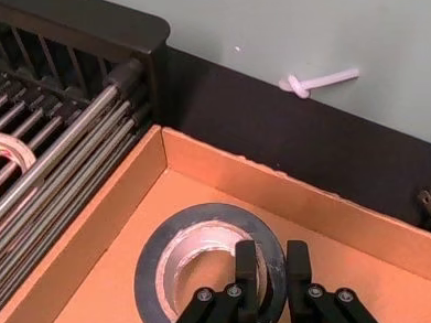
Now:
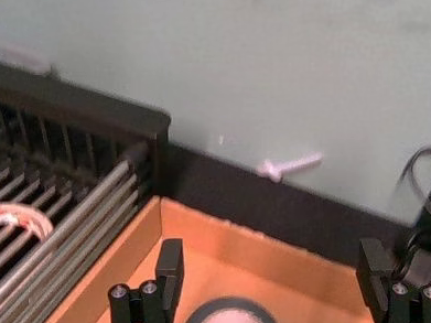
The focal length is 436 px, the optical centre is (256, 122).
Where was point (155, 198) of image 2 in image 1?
[156, 128]
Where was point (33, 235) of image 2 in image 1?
[17, 167]
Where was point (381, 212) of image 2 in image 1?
[426, 137]
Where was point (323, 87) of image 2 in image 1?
out of view
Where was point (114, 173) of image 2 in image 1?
[101, 99]
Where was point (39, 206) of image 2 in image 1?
[22, 135]
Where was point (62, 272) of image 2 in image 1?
[41, 224]
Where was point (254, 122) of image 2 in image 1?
[275, 29]
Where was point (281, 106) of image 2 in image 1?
[310, 9]
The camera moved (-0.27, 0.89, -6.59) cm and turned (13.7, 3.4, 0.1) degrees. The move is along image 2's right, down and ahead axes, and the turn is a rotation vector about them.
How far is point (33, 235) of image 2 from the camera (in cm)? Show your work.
Match in image 1: (17, 167)
Lens distortion: small
Without the rotation = (17, 167) rotated by (-13.7, -3.4, -0.1) degrees = (-33, 282)
Disparity in x = -33 - 33 = -66 px
Pixels from centre = -33 - 256 = -289 px
Depth = (focal length * move right - pixels from centre * move ahead) / disparity = (436 * (-0.27) - (-289) * (-6.59)) / (-66) = (-117.72 - 1904.51) / (-66) = -2022.23 / (-66) = 30.6 cm
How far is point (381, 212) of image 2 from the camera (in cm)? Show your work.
Match in image 1: (426, 137)
Lens distortion: small
Without the rotation = (426, 137) rotated by (-13.7, -3.4, -0.1) degrees = (403, 243)
Disparity in y = 243 - 212 = 31 px
Pixels from centre = 243 - 122 = 121 px
Depth = (focal length * move down - pixels from centre * move ahead) / disparity = (436 * 0.89 - 121 * (-6.59)) / 31 = (388.04 - (-797.39)) / 31 = 1185.43 / 31 = 38.2 cm
